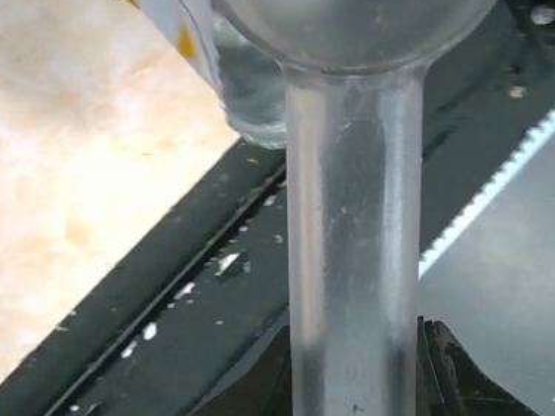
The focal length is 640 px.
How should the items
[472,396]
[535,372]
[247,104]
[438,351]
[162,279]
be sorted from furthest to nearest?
[535,372]
[162,279]
[247,104]
[438,351]
[472,396]

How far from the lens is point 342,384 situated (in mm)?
117

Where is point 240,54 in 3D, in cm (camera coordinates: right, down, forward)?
(-1.0, -4.4, 18.8)

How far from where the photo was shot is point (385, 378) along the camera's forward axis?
117mm

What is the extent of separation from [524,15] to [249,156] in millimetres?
210

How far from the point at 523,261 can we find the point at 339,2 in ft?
1.427

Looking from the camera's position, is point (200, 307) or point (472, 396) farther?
point (200, 307)

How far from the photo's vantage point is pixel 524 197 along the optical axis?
0.473 m

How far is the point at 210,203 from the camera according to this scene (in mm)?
396

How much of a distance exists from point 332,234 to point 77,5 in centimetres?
26.8

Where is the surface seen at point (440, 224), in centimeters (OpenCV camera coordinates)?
(11.7, 1.2, 45.0)

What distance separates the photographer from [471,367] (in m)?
0.116

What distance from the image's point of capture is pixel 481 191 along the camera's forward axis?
455mm

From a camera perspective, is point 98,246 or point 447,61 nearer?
point 98,246

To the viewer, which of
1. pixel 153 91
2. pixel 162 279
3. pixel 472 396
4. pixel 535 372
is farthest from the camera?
pixel 535 372

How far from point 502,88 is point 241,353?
255 mm

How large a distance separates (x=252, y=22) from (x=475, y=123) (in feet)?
1.164

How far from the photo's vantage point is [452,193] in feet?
1.461

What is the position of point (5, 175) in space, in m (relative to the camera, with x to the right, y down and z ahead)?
(-0.138, -0.016, 0.351)

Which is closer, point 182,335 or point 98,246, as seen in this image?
point 98,246

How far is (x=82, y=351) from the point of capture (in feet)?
1.295

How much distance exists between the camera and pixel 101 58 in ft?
1.150
